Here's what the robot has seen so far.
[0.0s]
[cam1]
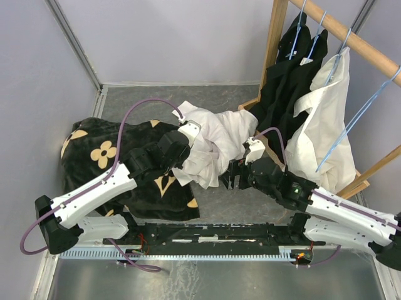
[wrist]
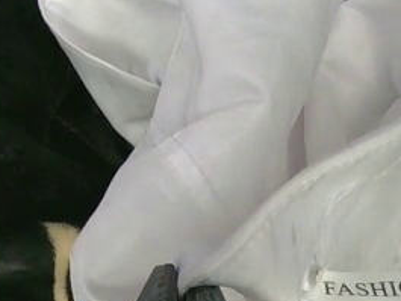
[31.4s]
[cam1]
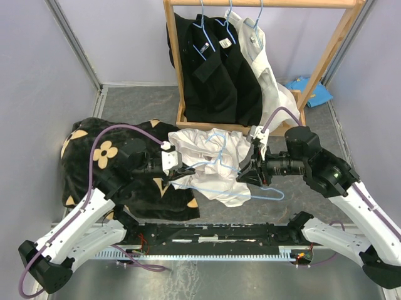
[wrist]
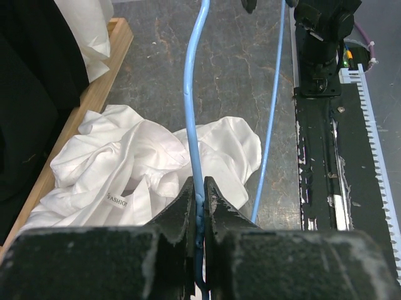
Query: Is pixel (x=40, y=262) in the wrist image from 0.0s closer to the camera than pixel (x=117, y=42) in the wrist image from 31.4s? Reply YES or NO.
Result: YES.
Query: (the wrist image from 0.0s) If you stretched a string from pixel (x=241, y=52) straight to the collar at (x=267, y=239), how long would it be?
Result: 9.3 cm.
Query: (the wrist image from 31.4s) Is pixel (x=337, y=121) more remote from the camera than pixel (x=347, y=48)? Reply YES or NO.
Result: NO.
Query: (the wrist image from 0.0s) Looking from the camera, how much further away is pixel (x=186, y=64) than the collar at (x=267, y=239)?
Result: 10.6 cm.
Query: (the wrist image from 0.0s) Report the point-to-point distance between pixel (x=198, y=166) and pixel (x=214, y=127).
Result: 1.5 cm.
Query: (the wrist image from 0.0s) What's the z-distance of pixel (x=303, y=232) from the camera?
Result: 14.7 cm.
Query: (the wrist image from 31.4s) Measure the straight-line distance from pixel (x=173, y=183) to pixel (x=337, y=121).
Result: 29.9 cm.
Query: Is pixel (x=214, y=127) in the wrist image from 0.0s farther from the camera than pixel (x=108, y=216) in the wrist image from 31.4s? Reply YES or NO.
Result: NO.
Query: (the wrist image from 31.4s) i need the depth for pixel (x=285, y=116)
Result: 44.5 cm.
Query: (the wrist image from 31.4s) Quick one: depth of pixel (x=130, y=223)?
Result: 28.3 cm.
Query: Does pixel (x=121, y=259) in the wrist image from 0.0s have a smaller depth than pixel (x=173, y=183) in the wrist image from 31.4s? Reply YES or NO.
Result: YES.
